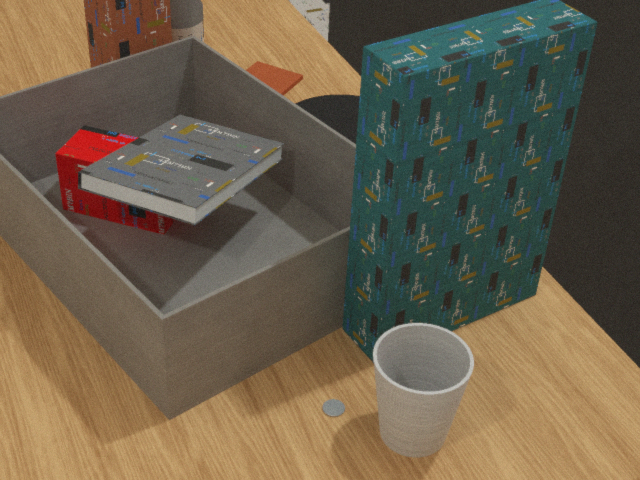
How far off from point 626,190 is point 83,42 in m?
0.792

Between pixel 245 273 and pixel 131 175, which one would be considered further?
pixel 245 273

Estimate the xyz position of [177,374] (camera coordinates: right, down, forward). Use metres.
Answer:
(-0.122, 0.115, 0.878)

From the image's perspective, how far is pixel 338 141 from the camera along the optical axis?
1063 millimetres

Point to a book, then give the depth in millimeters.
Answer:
(182,168), 1014 millimeters

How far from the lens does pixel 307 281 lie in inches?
36.69

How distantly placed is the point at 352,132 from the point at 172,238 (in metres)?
0.301

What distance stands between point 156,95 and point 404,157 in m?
0.489

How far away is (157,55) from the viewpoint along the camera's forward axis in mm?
1197

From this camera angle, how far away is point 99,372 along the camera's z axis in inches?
37.23

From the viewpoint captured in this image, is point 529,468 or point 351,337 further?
point 351,337

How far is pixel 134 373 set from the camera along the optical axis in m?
0.929

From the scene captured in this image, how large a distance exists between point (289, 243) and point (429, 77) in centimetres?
35.6

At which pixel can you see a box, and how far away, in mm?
[460,166], 874 mm

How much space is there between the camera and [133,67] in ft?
3.883

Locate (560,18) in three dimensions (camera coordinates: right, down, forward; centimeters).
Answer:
(20.4, -18.8, 86.9)

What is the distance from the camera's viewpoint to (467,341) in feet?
3.277

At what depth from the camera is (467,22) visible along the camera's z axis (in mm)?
856

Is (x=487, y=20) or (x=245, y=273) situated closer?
(x=487, y=20)
